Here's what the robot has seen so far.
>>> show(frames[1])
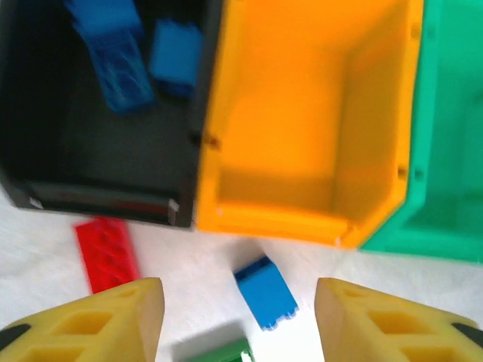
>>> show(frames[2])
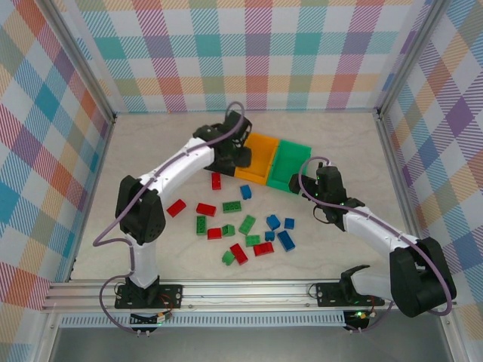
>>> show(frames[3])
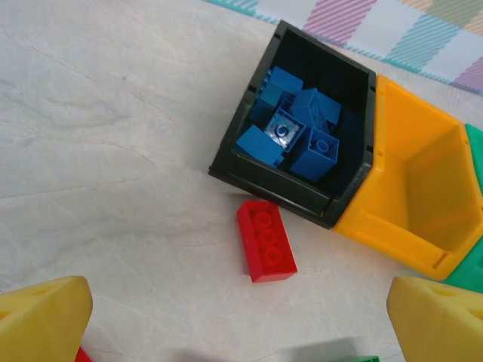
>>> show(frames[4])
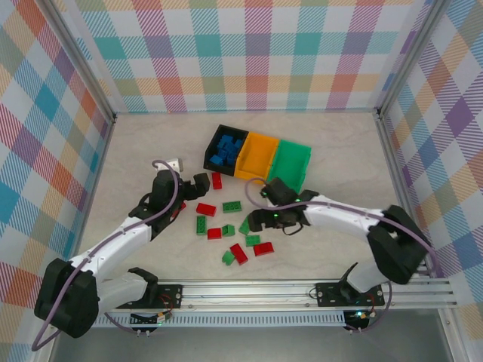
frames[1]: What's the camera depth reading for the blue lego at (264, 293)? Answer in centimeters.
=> 21.7 centimeters
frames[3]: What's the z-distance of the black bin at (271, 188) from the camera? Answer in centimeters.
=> 25.1 centimeters
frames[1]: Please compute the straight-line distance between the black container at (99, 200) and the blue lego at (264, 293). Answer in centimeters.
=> 13.3 centimeters
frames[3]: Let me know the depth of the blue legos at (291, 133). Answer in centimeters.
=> 29.2 centimeters
